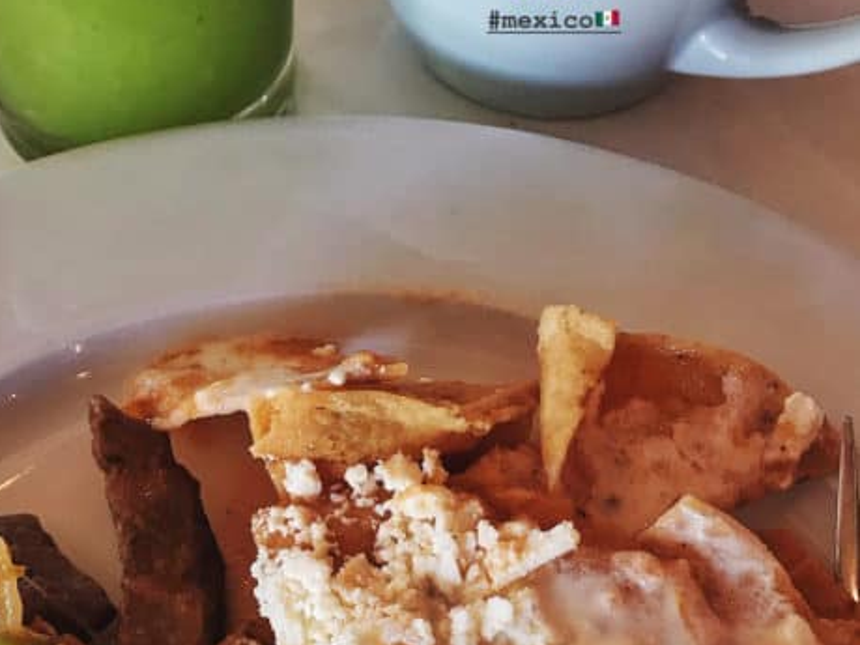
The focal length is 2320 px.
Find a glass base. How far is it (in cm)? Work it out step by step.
Pixel: (51, 146)
Edge pixels: (10, 139), (290, 98)
Apparent size = √((290 − 10)² + (139 − 98)²) = 283 px
Real size ≈ 4.9 cm
Depth = focal length × real size ÷ apparent size = 2320 × 4.9 ÷ 283 = 40.2 cm
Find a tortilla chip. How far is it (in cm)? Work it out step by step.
Pixel: (382, 421)
Edge pixels: (255, 432), (531, 406)
Apparent size = √((531 − 255)² + (432 − 406)²) = 277 px
Real size ≈ 4.1 cm
Depth = focal length × real size ÷ apparent size = 2320 × 4.1 ÷ 277 = 34.3 cm
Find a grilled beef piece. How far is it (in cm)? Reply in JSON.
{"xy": [157, 573], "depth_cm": 34.4}
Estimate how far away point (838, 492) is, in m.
0.348
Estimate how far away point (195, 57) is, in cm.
37.9
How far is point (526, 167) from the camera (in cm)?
37.7
